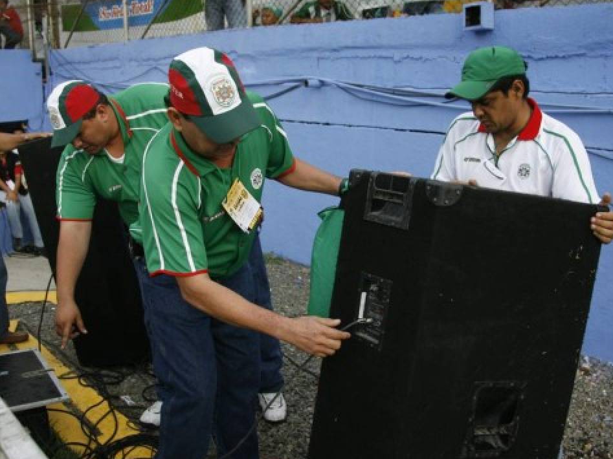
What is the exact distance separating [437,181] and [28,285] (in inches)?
255

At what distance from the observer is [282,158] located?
2.94m

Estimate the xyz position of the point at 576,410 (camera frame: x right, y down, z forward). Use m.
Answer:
(1.47, 0.99, 3.96)

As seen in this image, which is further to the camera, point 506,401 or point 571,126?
point 571,126

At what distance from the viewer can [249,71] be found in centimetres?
724

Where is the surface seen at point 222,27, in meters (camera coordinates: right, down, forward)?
(-0.91, -2.21, 7.85)

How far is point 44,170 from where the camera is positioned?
14.1 feet

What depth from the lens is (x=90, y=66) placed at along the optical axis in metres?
10.0

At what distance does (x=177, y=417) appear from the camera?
8.74ft

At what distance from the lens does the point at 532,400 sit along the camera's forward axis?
2.27 meters

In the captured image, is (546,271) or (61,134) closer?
(546,271)

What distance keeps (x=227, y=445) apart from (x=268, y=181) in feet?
14.5

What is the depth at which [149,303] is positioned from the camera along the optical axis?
289 cm

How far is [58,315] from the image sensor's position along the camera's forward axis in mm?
3209

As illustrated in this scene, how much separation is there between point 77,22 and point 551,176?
959cm

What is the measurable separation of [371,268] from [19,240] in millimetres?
8442

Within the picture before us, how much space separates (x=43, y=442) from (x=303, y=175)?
204 centimetres

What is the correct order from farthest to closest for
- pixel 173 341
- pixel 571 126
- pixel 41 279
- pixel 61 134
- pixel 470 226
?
1. pixel 41 279
2. pixel 571 126
3. pixel 61 134
4. pixel 173 341
5. pixel 470 226

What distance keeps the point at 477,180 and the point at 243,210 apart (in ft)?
2.92

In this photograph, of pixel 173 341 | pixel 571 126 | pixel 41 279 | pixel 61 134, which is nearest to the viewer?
pixel 173 341

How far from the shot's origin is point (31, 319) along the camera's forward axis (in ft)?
19.3

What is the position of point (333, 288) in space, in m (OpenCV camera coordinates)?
(0.09, 0.20, 2.43)

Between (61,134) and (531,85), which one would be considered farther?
(531,85)
